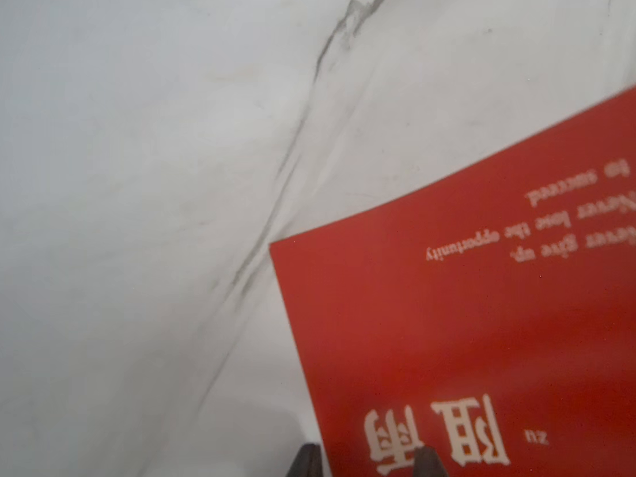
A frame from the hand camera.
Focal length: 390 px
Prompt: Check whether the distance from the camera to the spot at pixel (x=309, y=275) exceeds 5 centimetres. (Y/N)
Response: Y

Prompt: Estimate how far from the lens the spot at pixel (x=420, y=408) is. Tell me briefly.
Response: 8.9 centimetres, roughly.

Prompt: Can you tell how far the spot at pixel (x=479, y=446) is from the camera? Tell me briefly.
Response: Roughly 7.9 centimetres from the viewpoint.

